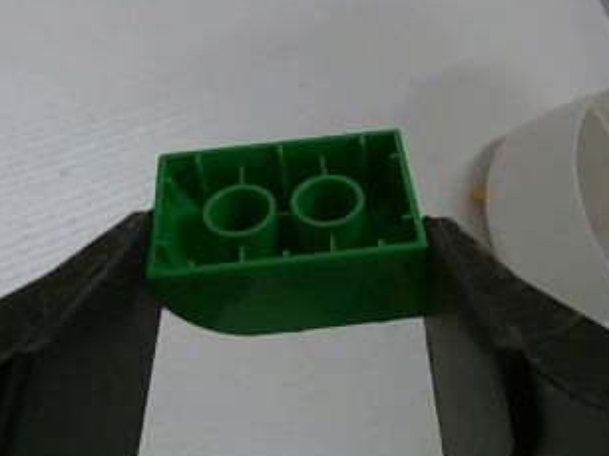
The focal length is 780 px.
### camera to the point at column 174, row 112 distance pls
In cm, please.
approx. 42.7 centimetres

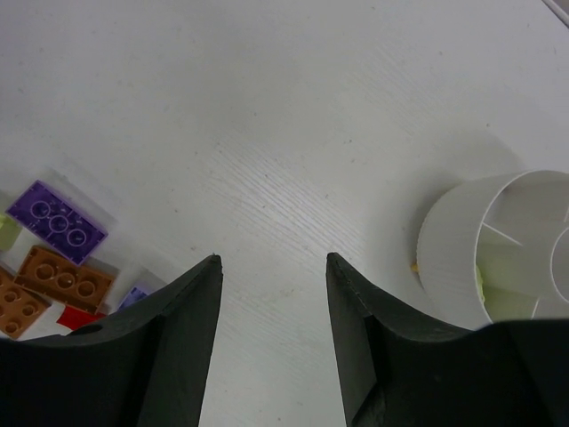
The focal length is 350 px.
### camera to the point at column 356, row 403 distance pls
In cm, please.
approx. 8.7 centimetres

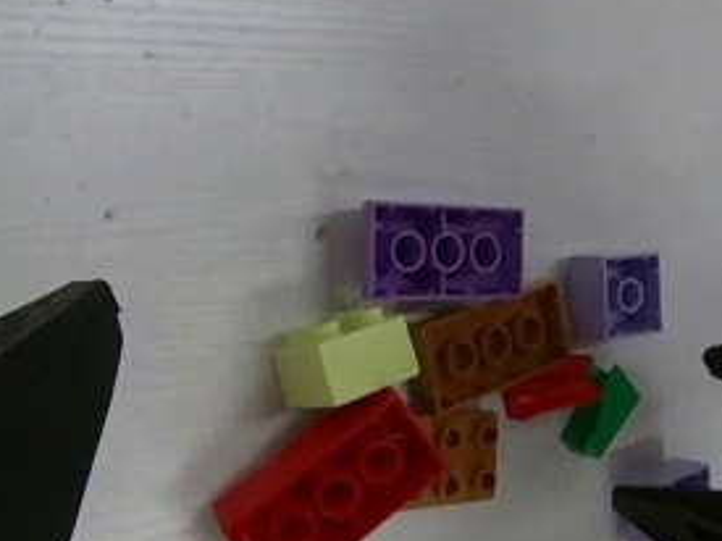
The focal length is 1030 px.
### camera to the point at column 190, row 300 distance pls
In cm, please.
approx. 31.6 centimetres

